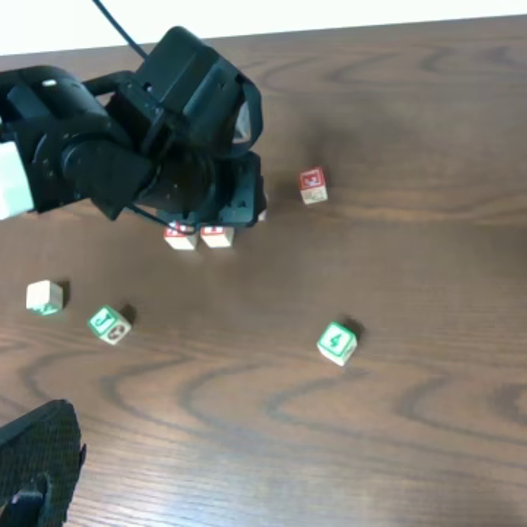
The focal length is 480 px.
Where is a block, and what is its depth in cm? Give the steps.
Position in the image: (110, 327)
Endpoints: (96, 312), (121, 337)
Span in pixels = √((121 - 96)² + (337 - 312)²) = 35 px
Real span ≈ 4.0 cm
Distance from the camera = focal length × real span / span in pixels = 480 × 4.0 / 35 = 54.9 cm
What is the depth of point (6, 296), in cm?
62.4
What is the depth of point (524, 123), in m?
0.590
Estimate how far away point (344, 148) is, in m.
0.626
